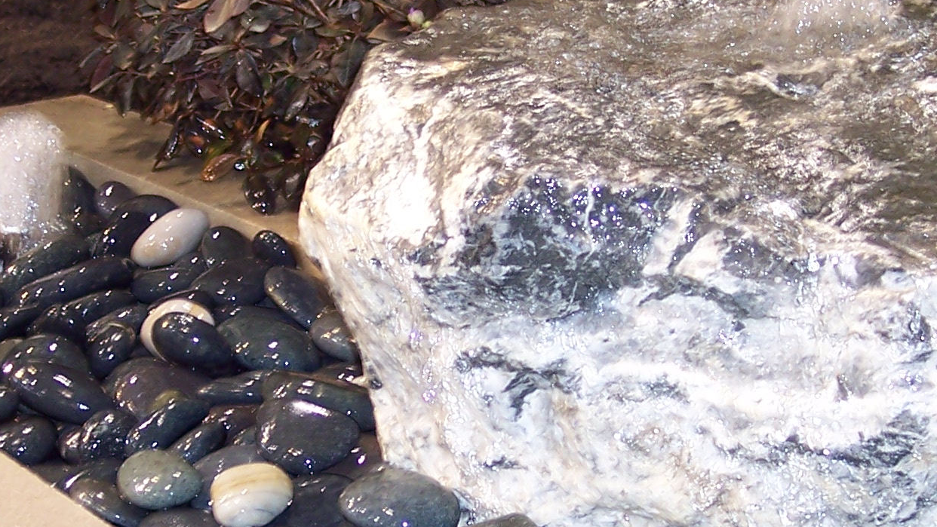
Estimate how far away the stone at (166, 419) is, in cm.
242.0
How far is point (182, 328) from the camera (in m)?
2.546
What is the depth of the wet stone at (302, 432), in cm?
231.5
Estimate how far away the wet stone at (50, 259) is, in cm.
253.6
